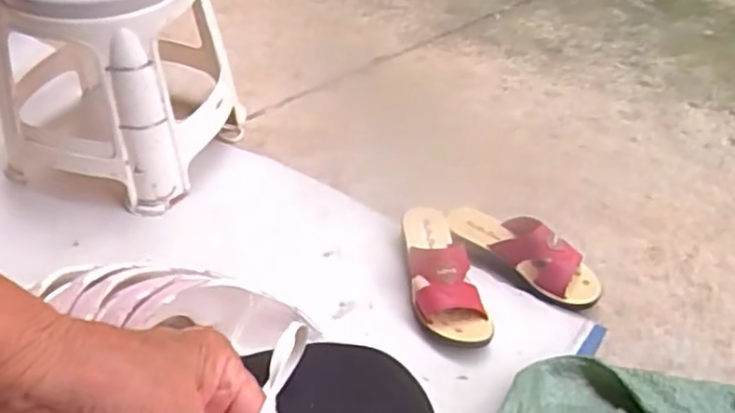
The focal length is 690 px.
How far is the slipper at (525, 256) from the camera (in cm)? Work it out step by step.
Edge pixels: (460, 207), (595, 303)
Real size across the view ≈ 22.7 cm
Size in the image = √((595 - 460)² + (303 - 207)²) = 166 px
Depth = focal length × real size / size in the image = 690 × 22.7 / 166 = 94.4 cm
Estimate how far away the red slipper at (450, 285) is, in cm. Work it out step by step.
Edge pixels: (413, 208), (463, 343)
Real size across the view ≈ 19.0 cm
Size in the image = √((463 - 413)² + (343 - 208)²) = 144 px
Depth = focal length × real size / size in the image = 690 × 19.0 / 144 = 91.0 cm
